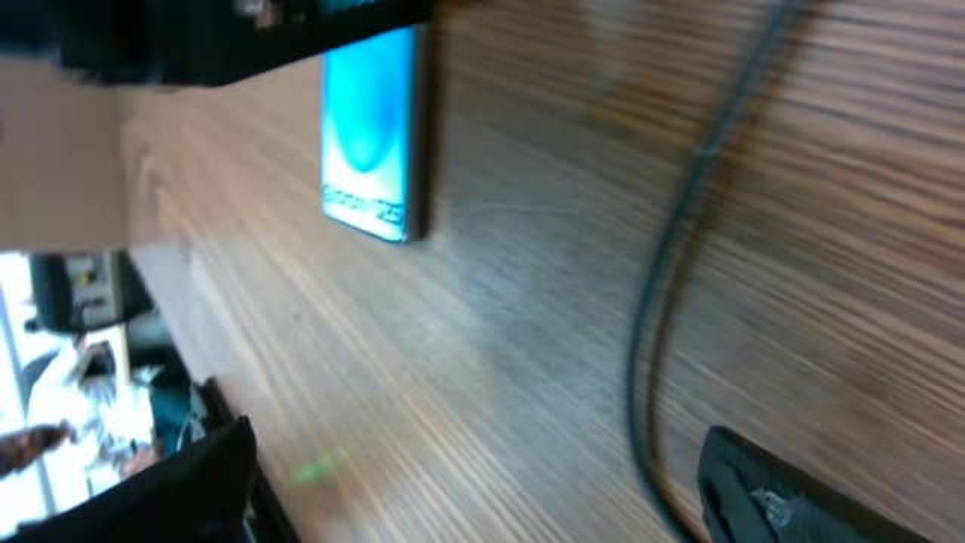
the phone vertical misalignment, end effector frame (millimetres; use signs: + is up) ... +64
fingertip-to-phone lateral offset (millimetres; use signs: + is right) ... -39
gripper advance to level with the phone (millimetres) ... 128
